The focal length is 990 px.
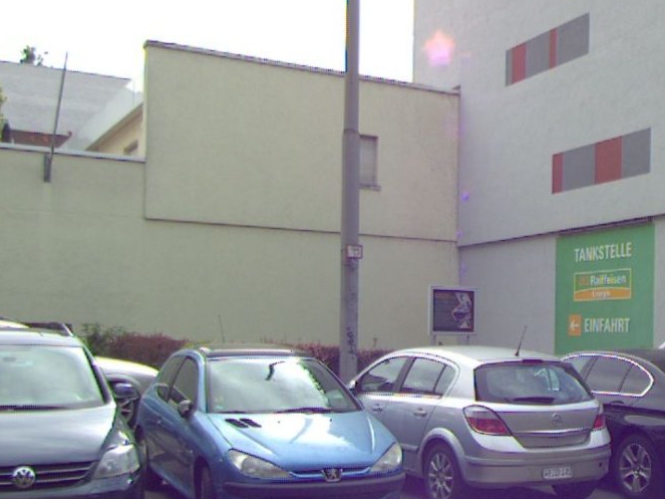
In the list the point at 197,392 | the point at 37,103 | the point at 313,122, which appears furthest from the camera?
the point at 37,103

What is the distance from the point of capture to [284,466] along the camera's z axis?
7.49 metres

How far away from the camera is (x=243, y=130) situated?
24.4 m

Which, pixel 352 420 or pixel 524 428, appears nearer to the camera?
pixel 352 420

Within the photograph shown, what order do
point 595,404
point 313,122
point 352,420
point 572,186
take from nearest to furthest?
point 352,420
point 595,404
point 572,186
point 313,122

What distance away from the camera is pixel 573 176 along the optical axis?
854 inches

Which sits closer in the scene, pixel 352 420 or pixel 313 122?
pixel 352 420

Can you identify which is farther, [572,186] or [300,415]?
[572,186]

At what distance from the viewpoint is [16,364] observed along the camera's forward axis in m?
9.58

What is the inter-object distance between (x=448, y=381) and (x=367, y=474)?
170 centimetres

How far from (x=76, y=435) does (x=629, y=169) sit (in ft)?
50.9

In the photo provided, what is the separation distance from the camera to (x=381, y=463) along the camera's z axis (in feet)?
26.3

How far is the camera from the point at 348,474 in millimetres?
7630

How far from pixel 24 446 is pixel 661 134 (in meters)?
15.3

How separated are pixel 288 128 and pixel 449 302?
908 centimetres

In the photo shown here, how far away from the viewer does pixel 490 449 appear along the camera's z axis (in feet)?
28.0

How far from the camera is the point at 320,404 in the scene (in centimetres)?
836

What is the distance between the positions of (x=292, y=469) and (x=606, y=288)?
14.3 metres

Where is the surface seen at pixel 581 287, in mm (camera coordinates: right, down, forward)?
(5489, 797, 21285)

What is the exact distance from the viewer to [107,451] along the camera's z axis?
733 centimetres

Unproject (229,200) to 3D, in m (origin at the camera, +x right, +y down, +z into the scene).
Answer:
(-2.39, -1.08, 24.15)

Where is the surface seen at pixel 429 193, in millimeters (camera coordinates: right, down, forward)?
(2632, -1433, 26366)

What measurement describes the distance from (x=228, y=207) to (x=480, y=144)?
6.57 m
